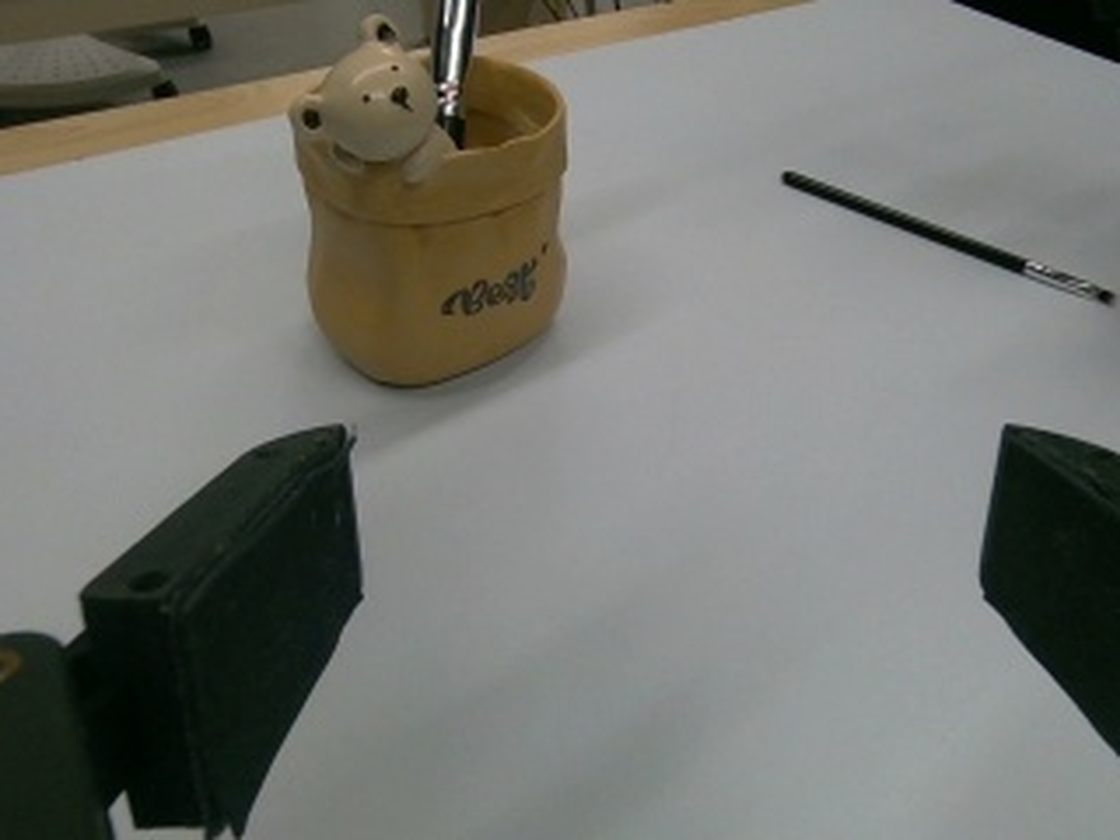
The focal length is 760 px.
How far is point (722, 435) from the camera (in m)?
0.241
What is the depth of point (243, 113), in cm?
41.3
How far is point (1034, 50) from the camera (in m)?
0.517
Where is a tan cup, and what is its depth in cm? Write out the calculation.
Location: (435, 253)
Edges: (314, 234), (558, 210)
Apparent size = sqrt((558 - 314)^2 + (234 - 210)^2) = 245 px
True size: about 7.2 cm
Distance from the camera = focal length * true size / apparent size = 760 * 7.2 / 245 = 22.3 cm
